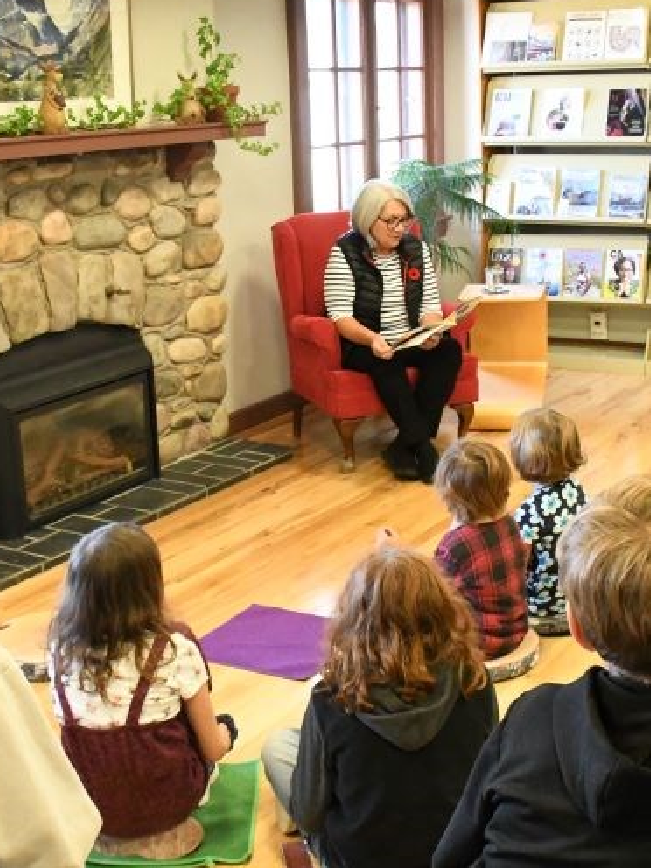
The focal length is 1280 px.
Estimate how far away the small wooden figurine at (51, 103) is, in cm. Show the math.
Endpoints: (48, 64), (55, 133)
True span ~ 23.0 cm
Span in the image = sqrt((55 - 48)**2 + (133 - 64)**2) = 69 px
Distance from the camera = focal length * true span / span in the image = 1280 * 23.0 / 69 = 426.7 cm
